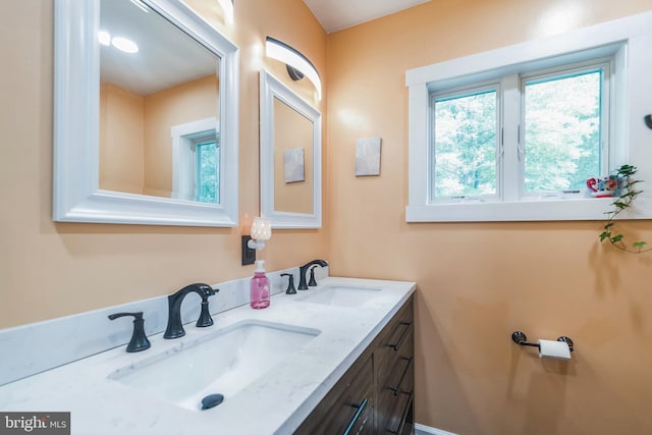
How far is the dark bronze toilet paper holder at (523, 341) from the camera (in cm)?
132.3
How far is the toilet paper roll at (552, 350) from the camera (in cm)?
121.2
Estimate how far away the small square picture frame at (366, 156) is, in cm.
170.5
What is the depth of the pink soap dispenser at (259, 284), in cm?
107.7
